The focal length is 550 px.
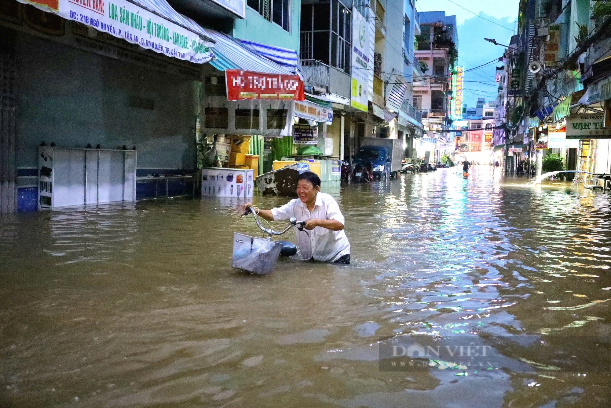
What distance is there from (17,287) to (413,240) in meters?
5.69

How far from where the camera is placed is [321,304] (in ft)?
15.4

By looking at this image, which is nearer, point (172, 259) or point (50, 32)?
point (172, 259)

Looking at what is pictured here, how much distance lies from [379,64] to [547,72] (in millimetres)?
11872

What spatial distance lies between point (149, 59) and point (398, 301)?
34.7 feet

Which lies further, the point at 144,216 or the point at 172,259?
the point at 144,216

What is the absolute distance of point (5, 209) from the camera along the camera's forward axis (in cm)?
980

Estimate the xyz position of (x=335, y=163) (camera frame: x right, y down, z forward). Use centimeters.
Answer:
(137, -183, 2478)

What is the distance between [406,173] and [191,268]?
4311cm

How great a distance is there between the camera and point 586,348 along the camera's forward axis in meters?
3.75

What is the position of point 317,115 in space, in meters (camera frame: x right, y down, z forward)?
(0.44, -3.13, 19.53)

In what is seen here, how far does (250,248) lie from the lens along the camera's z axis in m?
5.55

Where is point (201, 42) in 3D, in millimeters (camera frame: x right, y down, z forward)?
(-2058, -3175, 10867)

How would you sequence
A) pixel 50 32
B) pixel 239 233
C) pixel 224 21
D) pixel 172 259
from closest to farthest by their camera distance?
pixel 239 233
pixel 172 259
pixel 50 32
pixel 224 21

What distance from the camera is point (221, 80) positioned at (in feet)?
50.6

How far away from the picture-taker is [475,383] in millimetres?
3111

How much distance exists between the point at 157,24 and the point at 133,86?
13.6 ft

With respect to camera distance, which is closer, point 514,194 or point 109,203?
point 109,203

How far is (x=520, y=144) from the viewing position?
5934 centimetres

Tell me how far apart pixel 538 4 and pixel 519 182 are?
14.7 meters

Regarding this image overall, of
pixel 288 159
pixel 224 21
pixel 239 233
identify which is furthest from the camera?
pixel 288 159

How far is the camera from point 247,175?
15.4m

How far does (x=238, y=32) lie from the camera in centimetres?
1647
